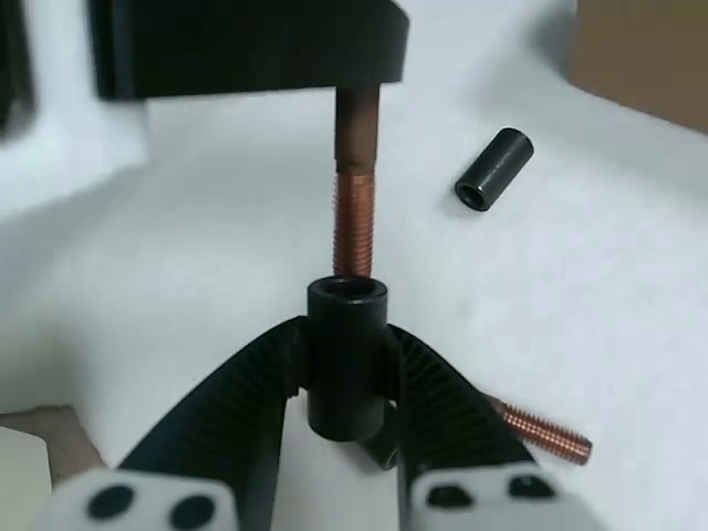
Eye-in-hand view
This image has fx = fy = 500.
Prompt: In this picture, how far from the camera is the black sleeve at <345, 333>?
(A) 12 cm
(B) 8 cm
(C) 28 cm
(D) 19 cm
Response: (A) 12 cm

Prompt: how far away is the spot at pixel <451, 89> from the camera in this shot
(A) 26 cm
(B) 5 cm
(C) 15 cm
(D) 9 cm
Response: (A) 26 cm

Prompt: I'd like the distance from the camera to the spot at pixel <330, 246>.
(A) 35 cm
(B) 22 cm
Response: (B) 22 cm

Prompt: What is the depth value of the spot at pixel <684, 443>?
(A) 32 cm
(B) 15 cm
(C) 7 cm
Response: (B) 15 cm

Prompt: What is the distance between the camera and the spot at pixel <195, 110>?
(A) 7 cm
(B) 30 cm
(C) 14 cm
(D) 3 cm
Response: (B) 30 cm

